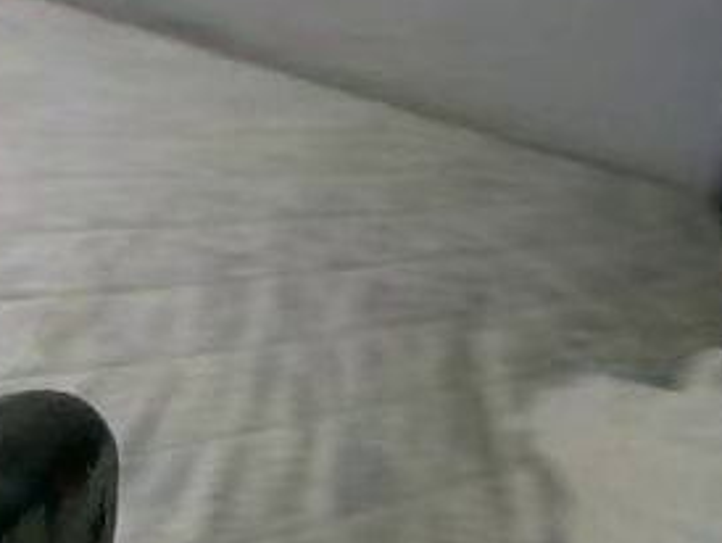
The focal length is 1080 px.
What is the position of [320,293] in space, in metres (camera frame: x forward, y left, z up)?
(0.948, 0.034, -0.021)

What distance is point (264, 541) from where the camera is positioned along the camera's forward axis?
653 mm

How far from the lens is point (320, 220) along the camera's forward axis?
1.087 meters

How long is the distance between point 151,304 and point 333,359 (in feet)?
0.498

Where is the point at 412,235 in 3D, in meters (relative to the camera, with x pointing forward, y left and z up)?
(1.107, -0.054, 0.035)

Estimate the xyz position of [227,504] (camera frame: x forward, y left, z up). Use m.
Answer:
(0.674, 0.084, -0.149)

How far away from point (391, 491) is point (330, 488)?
0.145 ft

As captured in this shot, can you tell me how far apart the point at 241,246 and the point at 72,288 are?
7.28 inches

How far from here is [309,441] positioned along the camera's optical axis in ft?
2.482

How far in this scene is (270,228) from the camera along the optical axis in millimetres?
1038

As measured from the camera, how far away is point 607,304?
1.087 m

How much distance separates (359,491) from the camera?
0.719 meters

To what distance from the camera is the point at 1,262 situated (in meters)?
0.860

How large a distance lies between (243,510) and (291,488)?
42 mm

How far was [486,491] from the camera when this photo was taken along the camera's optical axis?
75.6 centimetres

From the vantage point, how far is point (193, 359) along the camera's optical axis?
2.655 feet
